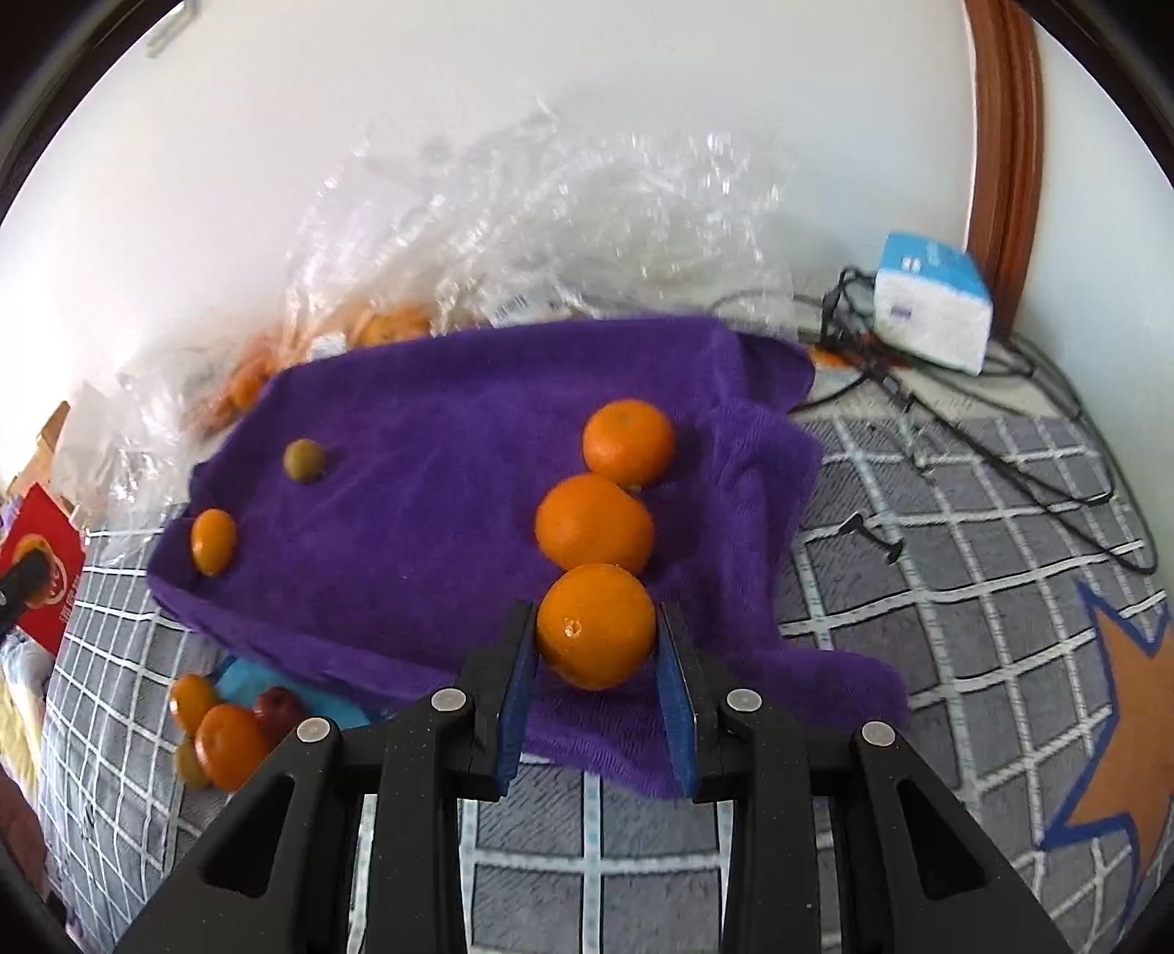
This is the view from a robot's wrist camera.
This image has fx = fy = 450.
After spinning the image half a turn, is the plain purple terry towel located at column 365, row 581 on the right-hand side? yes
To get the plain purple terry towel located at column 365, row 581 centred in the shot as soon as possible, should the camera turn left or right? left
